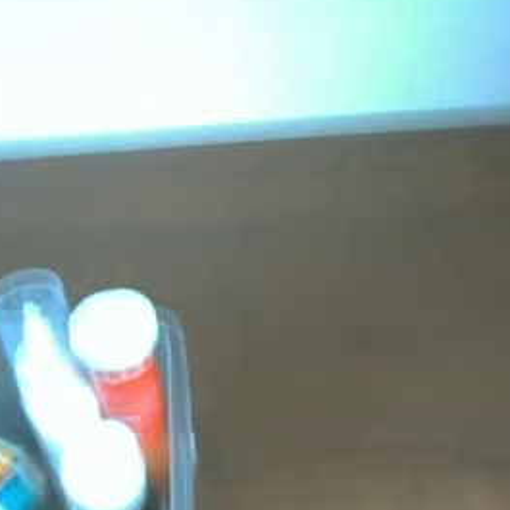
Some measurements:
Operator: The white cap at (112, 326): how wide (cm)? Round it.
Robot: Approx. 3 cm
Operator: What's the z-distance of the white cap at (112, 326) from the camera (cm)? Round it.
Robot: Approx. 25 cm
